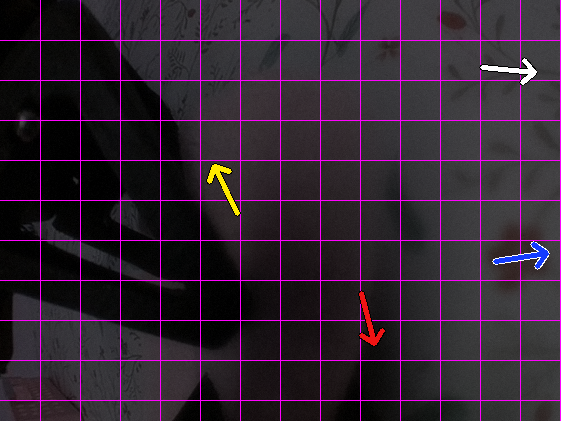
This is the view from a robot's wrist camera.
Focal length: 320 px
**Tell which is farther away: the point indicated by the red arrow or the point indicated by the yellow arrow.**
the point indicated by the red arrow

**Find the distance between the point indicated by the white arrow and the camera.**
6.9 cm

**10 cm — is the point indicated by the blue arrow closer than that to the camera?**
yep

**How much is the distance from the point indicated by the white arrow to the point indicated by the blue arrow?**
5.4 cm

